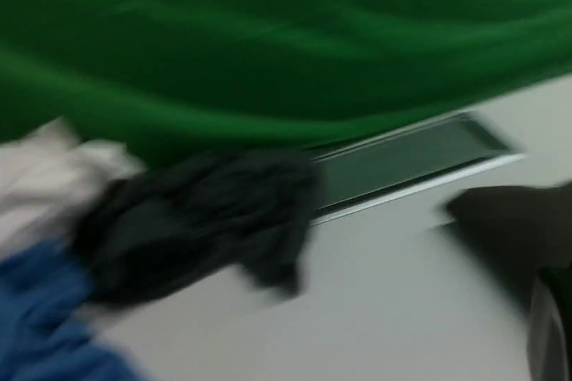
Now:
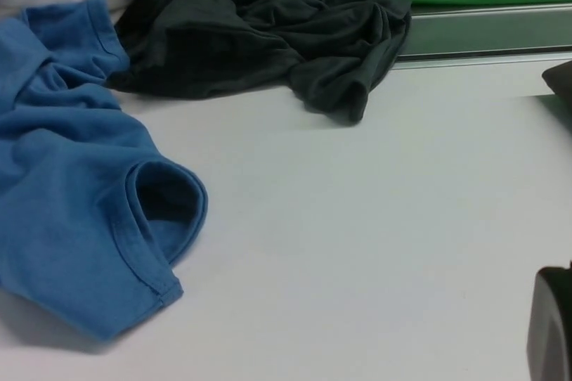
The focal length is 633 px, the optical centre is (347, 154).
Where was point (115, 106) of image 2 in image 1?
[90, 337]
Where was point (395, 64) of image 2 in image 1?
[315, 218]
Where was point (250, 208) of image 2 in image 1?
out of view
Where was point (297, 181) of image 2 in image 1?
[259, 368]
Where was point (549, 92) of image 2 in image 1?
[444, 219]
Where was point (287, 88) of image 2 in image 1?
[230, 267]
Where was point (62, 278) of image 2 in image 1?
out of view
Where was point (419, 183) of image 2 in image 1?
[357, 344]
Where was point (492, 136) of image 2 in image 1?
[406, 278]
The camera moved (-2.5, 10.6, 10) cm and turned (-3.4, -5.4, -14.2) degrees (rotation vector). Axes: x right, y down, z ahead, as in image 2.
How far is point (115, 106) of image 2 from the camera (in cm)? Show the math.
In image 1: (90, 337)
Lens distortion: small
With the camera's turn undone = (90, 337) rotated by (3.4, 5.4, 14.2) degrees = (129, 234)
Disparity in y = 234 - 106 = 128 px
Pixels from centre = 234 - 154 = 80 px
Depth = (focal length × move down - pixels from centre × move ahead) / disparity = (633 × 10.6 - 80 × 10) / 128 = (6709.8 - 800) / 128 = 5909.8 / 128 = 46.2 cm
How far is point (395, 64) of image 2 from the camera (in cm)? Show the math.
In image 1: (315, 218)
Lens distortion: small
With the camera's turn undone = (315, 218) rotated by (3.4, 5.4, 14.2) degrees = (364, 178)
Disparity in y = 178 - 64 = 114 px
Pixels from centre = 178 - 154 = 24 px
Depth = (focal length × move down - pixels from centre × move ahead) / disparity = (633 × 10.6 - 24 × 10) / 114 = (6709.8 - 240) / 114 = 6469.8 / 114 = 56.8 cm
